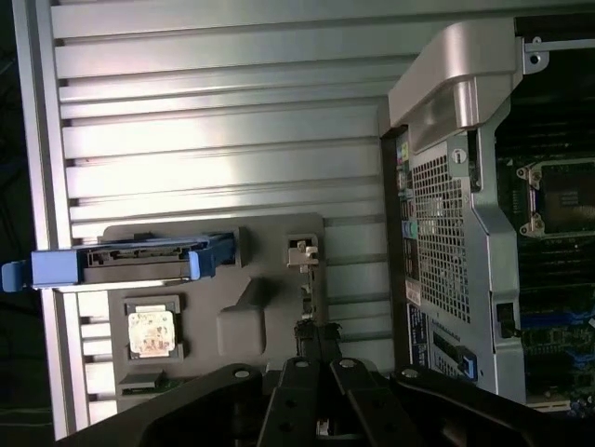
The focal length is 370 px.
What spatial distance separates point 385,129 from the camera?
13.18 inches

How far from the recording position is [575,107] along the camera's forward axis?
0.348 metres

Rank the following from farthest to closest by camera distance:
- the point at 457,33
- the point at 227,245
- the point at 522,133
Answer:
the point at 522,133 > the point at 227,245 > the point at 457,33

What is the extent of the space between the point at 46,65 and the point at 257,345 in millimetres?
354

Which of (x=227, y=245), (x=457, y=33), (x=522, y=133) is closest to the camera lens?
(x=457, y=33)

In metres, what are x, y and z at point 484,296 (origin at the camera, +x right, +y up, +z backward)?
(0.108, -0.039, -0.210)

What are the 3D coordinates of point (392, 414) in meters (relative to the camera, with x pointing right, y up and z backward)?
(0.021, -0.041, -0.080)

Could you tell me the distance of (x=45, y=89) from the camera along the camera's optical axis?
1.196ft

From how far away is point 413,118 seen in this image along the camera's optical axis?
0.291 m

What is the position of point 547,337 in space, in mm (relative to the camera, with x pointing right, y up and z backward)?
(248, -108, -358)

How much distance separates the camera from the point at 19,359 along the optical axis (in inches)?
47.33

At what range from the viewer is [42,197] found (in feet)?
1.192

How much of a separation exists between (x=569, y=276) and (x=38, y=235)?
1.735ft

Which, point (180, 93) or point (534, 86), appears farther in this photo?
point (180, 93)

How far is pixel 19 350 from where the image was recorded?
3.936 ft

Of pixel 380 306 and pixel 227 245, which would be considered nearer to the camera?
pixel 227 245

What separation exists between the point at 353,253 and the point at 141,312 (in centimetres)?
21.4

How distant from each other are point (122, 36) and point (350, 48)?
0.754 feet

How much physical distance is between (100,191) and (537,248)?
436 mm

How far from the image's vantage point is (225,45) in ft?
1.188

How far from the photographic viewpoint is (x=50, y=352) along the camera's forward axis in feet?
1.208

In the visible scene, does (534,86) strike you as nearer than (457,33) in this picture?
No

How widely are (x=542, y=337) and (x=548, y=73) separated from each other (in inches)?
9.73
